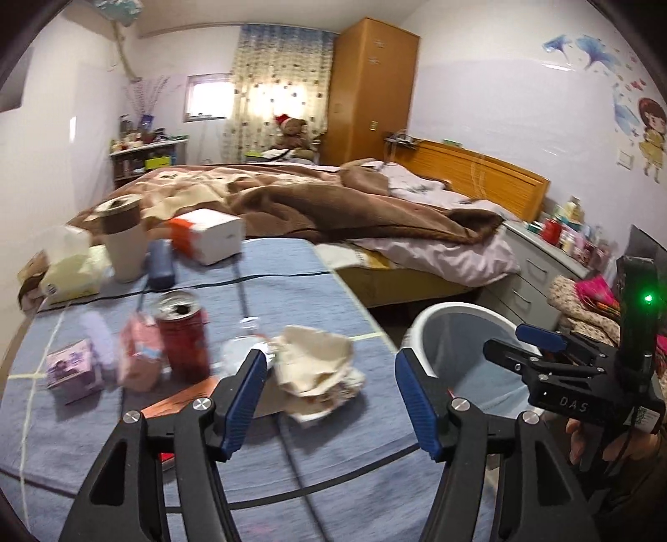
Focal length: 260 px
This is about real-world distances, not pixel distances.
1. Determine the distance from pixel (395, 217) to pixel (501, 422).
~0.753 m
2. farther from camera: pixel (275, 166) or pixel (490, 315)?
pixel (275, 166)
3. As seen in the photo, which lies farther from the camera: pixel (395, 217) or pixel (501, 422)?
pixel (395, 217)
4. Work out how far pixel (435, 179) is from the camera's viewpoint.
~1.540 m
